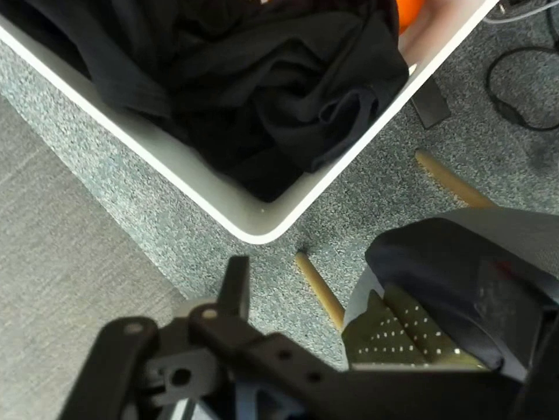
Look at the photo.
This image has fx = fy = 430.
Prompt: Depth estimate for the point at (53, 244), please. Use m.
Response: approx. 1.234 m

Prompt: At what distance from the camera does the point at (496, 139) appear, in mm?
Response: approx. 1147 mm

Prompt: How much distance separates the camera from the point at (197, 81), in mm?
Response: approx. 394 mm

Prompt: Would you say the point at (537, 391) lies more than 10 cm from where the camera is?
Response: no

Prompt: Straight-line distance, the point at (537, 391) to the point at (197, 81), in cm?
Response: approx. 37.1 cm

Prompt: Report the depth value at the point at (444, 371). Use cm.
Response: approx. 9.6 cm

